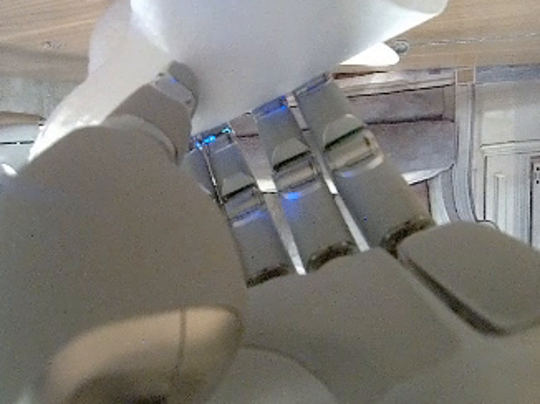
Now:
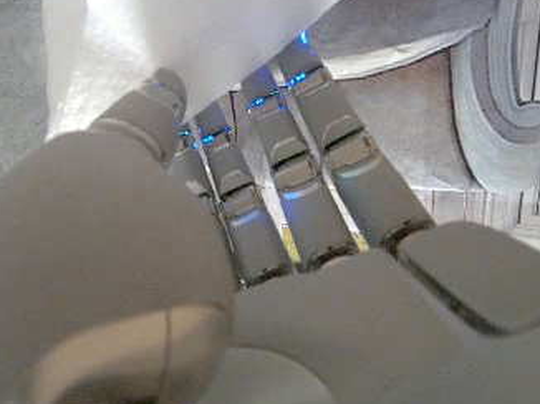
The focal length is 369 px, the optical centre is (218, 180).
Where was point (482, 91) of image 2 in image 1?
[451, 211]
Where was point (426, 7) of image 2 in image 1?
[410, 152]
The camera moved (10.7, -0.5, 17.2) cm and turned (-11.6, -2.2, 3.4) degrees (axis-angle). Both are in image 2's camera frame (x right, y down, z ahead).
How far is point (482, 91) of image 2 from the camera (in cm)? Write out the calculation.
Match in image 1: (451, 211)
Lens distortion: small, but non-square pixels can throw off triangulation
Depth: about 43.0 cm
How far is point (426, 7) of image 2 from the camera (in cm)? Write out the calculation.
Match in image 1: (410, 152)
Lens distortion: small, but non-square pixels can throw off triangulation
Depth: about 43.0 cm
